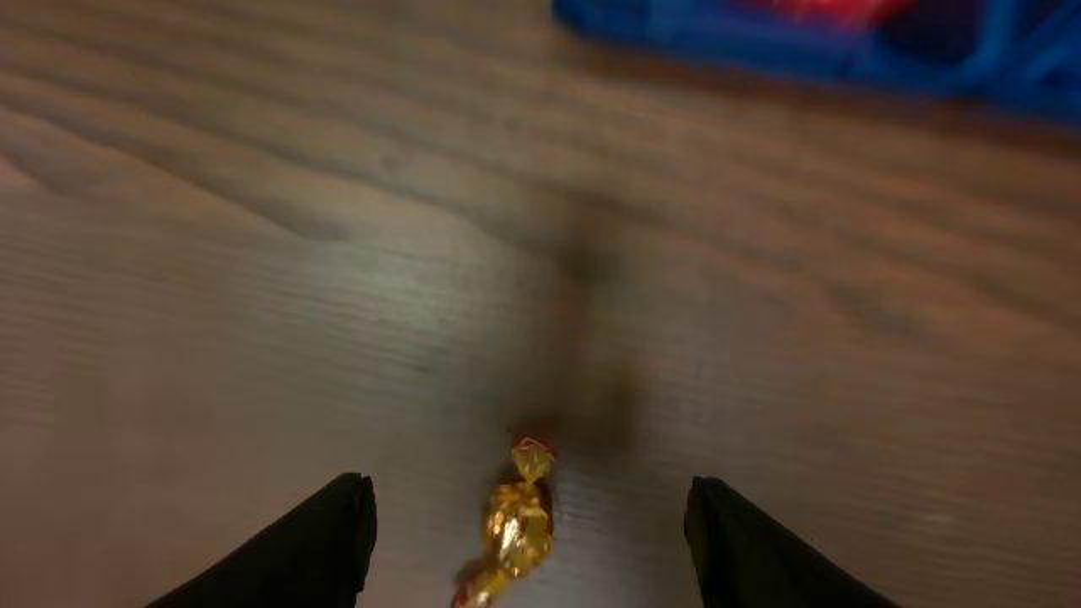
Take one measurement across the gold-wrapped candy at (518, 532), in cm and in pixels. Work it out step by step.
Real size ≈ 2.3 cm
Edge pixels: (485, 520), (550, 544)
Size in the image = √((550 - 485)² + (544 - 520)²) = 69 px
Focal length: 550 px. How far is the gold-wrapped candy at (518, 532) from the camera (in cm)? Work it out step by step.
Distance from the camera = focal length · real size / size in the image = 550 · 2.3 / 69 = 18.3 cm
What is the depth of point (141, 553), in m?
0.199
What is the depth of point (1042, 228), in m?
0.184
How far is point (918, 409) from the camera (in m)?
0.188
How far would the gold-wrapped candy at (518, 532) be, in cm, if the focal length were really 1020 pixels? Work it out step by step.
Distance from the camera = focal length · real size / size in the image = 1020 · 2.3 / 69 = 34.0 cm
